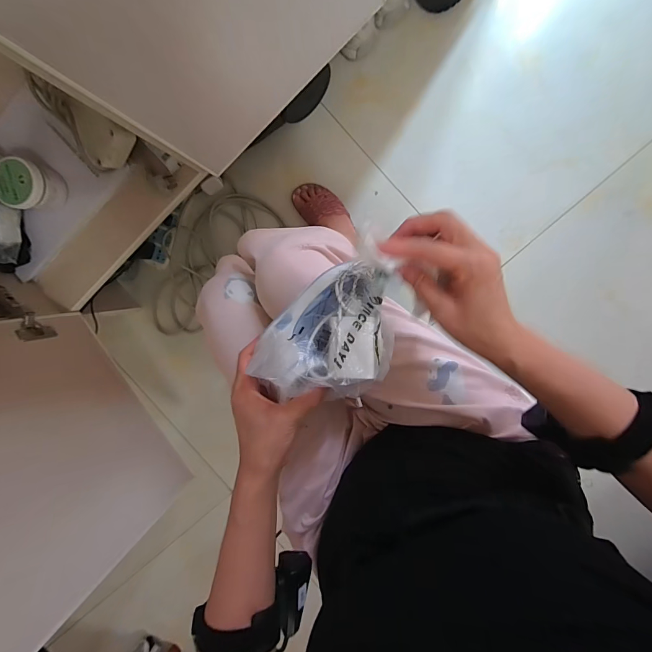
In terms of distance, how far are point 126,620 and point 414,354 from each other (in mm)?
1282

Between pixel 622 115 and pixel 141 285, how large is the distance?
42.94 inches

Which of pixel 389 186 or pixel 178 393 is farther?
pixel 178 393

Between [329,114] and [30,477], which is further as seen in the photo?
[329,114]

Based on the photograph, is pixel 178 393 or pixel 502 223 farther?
pixel 178 393

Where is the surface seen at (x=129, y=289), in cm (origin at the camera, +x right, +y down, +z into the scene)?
(-47.8, -9.1, 88.3)

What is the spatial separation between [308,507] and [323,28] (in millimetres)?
647

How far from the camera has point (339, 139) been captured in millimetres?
771

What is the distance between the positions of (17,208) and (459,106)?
2.742 feet

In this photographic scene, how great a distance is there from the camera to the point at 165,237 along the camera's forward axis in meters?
0.82

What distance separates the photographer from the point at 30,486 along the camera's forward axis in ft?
1.49

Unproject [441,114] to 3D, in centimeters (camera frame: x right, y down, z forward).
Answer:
(24.5, -44.7, 72.3)

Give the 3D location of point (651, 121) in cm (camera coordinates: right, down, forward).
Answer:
(62.3, -39.2, 64.0)

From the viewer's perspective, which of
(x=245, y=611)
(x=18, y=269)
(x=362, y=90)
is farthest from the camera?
(x=362, y=90)

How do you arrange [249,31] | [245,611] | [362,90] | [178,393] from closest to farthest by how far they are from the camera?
1. [245,611]
2. [249,31]
3. [362,90]
4. [178,393]

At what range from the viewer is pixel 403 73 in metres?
0.76

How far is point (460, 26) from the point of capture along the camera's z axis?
70.4 cm

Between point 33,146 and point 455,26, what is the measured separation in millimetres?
835

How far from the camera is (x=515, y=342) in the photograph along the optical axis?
272 mm

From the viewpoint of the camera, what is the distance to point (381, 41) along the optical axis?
28.50 inches

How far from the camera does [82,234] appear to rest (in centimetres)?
65.9

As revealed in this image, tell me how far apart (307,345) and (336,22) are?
0.50 m

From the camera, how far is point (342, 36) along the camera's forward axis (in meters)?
0.53
